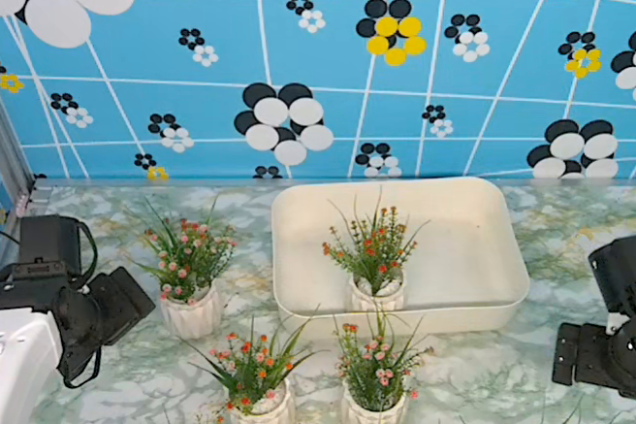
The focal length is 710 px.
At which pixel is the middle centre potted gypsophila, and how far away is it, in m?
(376, 363), 0.862 m
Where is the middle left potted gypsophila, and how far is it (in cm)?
(255, 371), 84.9 cm
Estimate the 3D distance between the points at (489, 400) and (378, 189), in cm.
32.3
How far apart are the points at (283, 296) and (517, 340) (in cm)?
34.9
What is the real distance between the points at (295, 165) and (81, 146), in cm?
36.5
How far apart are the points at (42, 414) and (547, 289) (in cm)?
75.1
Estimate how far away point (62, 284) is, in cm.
64.6
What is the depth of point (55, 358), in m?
0.608
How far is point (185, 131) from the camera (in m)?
1.192
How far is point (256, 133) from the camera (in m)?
1.201
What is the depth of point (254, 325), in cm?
105.5
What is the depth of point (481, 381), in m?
0.993
